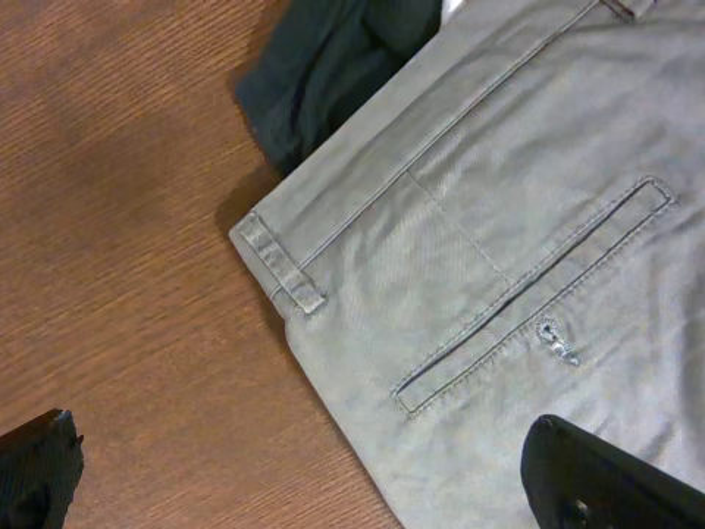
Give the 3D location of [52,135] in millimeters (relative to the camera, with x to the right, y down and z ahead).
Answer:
(-147, -63, 218)

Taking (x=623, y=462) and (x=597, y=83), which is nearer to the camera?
(x=623, y=462)

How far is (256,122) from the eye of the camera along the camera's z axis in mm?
225

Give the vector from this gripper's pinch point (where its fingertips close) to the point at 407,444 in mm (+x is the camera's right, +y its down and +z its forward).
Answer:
(35, 46, 123)

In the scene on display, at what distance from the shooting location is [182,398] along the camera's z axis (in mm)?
225

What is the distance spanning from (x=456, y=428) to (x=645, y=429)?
7.9cm

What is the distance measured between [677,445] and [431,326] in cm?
11.4

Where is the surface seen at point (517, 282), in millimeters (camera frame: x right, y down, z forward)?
(70, 8, 212)

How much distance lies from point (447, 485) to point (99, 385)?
0.170m

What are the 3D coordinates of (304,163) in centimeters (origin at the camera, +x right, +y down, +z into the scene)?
(-2.2, -4.5, 21.4)

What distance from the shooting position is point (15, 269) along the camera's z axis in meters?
0.215

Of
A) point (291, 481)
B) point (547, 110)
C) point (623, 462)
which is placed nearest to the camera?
point (623, 462)

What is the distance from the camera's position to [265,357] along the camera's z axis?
0.229 metres

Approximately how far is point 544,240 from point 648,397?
0.263 ft

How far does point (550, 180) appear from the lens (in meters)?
0.210

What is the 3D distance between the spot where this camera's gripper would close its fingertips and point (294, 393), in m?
0.140

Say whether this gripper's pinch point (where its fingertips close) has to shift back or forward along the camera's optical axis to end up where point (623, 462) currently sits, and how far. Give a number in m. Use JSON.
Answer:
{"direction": "back", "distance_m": 0.019}

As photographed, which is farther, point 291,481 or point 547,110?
point 291,481

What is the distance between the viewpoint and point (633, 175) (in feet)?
0.693

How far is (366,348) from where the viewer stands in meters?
0.214

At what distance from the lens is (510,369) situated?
214mm

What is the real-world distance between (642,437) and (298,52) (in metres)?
0.229

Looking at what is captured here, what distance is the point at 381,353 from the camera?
0.214m

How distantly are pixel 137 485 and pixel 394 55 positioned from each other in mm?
239

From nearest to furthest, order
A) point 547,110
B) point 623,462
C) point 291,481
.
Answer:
1. point 623,462
2. point 547,110
3. point 291,481

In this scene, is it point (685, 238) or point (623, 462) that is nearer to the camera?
point (623, 462)

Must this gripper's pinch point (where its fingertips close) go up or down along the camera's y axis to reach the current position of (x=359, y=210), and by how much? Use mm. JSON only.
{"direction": "up", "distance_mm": 58}
